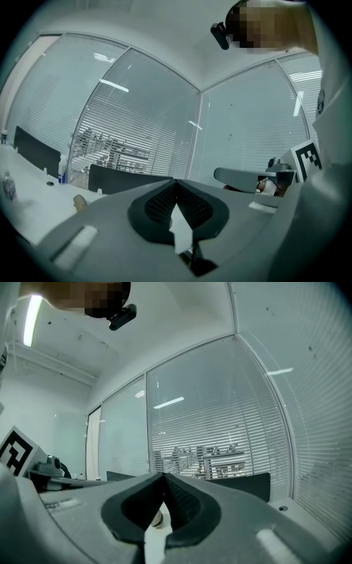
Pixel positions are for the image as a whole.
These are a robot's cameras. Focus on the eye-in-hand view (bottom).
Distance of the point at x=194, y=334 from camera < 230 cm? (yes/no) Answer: Yes.
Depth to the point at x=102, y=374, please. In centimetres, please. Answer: Somewhere near 203.3 cm.
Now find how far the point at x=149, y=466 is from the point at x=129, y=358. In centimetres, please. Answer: approx 188.9 cm
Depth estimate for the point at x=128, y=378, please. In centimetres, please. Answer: Looks like 139.3 cm.
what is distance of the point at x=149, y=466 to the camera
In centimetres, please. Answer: 93.9 cm.
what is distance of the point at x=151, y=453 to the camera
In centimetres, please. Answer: Roughly 96.5 cm.
